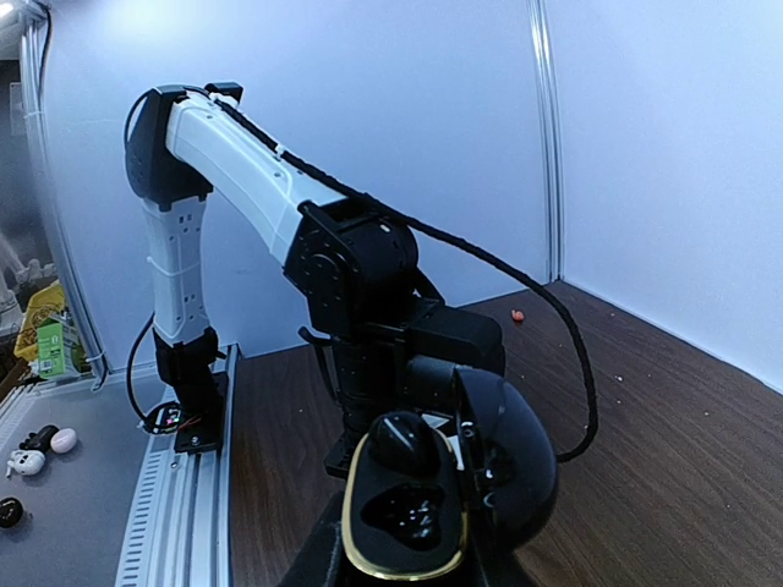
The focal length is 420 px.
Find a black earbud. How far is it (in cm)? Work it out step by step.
Position in the image: (404, 446)
Endpoints: (368, 443), (434, 443)
Size in pixels = 434 - 368 = 66 px
True size ~ 1.4 cm
Distance from the camera = focal length * true size / size in pixels = 420 * 1.4 / 66 = 8.9 cm
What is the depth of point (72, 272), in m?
0.61
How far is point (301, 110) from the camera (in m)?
0.67
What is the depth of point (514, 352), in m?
0.63
